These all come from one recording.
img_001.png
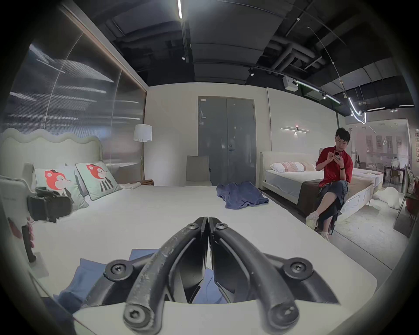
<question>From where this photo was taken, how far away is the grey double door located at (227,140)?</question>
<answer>2.88 metres</answer>
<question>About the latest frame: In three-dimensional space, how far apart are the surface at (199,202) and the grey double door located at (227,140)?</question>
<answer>2.28 metres</answer>
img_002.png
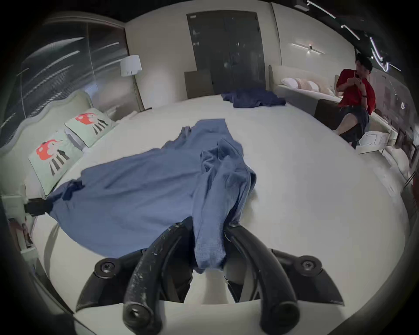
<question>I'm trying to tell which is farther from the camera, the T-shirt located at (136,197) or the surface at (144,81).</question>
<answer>The surface at (144,81)</answer>
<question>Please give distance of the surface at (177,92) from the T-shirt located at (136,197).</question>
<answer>2.64 metres</answer>
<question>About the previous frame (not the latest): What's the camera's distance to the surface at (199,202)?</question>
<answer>0.85 metres</answer>
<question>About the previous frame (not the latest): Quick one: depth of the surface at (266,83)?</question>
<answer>2.77 metres</answer>
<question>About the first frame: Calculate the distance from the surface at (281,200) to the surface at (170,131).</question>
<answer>2.79 metres</answer>
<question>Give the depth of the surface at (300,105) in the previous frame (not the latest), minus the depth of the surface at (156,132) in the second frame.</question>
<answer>2.36 metres</answer>
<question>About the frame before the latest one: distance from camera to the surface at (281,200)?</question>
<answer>1.97 metres</answer>
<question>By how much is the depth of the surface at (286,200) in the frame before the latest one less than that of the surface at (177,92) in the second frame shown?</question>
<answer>0.32 metres</answer>
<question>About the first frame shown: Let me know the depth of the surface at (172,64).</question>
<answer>2.56 metres</answer>
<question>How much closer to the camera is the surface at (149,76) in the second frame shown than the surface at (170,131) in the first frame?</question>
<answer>0.83 metres</answer>
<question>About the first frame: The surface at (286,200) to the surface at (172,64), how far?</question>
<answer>4.28 metres</answer>
